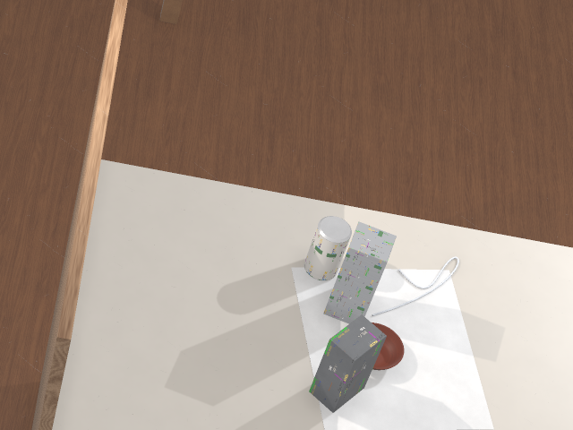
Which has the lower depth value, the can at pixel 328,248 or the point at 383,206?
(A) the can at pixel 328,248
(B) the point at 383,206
A
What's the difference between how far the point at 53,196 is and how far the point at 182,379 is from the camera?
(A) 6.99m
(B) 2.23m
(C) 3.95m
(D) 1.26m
D
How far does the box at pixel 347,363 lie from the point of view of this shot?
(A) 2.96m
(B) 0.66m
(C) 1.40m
A
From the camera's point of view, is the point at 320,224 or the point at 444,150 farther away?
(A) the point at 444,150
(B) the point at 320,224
A
